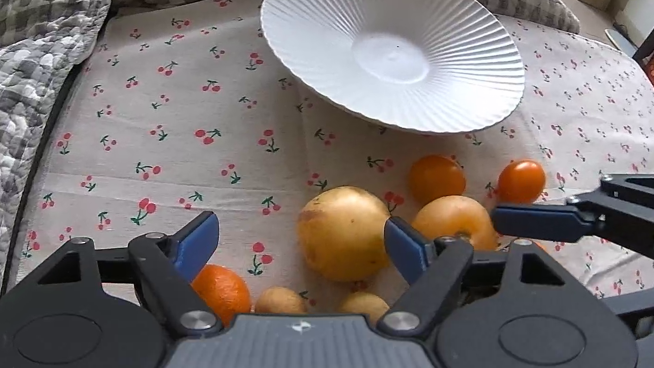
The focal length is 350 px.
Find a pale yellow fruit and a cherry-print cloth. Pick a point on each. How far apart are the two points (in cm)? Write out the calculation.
Pale yellow fruit: at (340, 225), depth ≈ 15.9 cm
Cherry-print cloth: at (183, 117), depth ≈ 23.5 cm
Gap across the image ≈ 11.6 cm
Depth gap = 23.5 - 15.9 = 7.6 cm
Distance = sqrt(gap across the image^2 + depth gap^2) = sqrt(11.6^2 + 7.6^2) = 13.9 cm
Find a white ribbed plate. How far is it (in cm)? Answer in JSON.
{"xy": [386, 41], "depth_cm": 28.6}
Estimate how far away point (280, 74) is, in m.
0.263
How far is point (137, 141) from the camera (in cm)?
21.9
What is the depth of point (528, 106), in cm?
26.3
